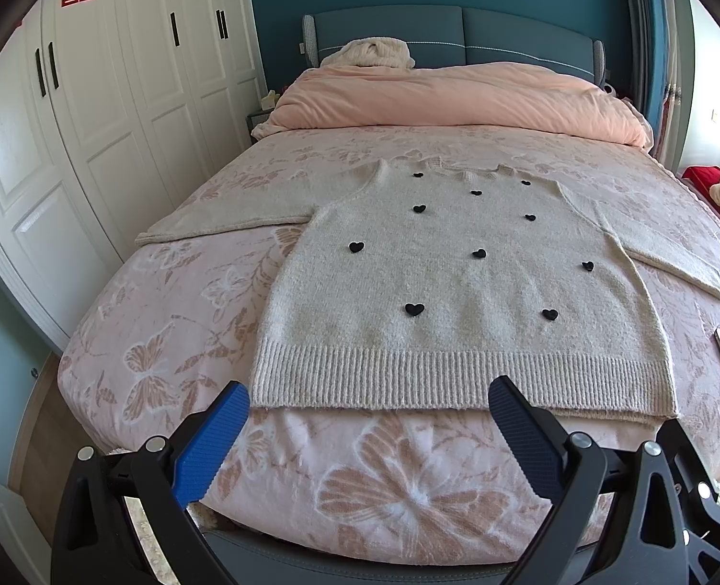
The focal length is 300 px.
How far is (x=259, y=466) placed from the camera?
208 millimetres

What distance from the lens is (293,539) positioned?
0.174 m

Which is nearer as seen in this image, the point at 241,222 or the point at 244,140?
the point at 241,222

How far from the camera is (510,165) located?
1.927 ft

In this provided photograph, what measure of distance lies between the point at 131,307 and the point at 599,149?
1.432 meters

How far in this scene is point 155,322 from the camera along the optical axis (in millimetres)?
332

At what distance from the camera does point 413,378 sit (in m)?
0.251

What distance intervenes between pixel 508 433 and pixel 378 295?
245 millimetres

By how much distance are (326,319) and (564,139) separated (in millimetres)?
1122

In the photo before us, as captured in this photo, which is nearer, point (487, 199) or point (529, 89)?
point (487, 199)

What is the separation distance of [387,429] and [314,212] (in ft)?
1.186

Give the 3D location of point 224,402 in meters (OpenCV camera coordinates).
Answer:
(-0.047, 0.038, 0.090)

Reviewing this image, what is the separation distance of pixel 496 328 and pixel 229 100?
1.920 meters

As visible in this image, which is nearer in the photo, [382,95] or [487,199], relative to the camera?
[487,199]

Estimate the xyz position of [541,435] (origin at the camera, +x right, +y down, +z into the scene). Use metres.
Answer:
(0.052, 0.042, 0.066)

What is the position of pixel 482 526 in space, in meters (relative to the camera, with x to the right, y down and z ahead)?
(0.092, 0.179, 0.158)

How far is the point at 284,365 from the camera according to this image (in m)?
0.273

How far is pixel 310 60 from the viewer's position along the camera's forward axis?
1389 mm

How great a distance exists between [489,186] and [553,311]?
1.034ft

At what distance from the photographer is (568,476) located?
2.01 inches

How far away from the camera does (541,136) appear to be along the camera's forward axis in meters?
0.794

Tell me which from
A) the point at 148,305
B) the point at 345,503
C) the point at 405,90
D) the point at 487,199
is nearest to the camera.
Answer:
the point at 345,503

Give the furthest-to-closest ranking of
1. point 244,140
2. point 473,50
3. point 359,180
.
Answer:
point 244,140, point 473,50, point 359,180
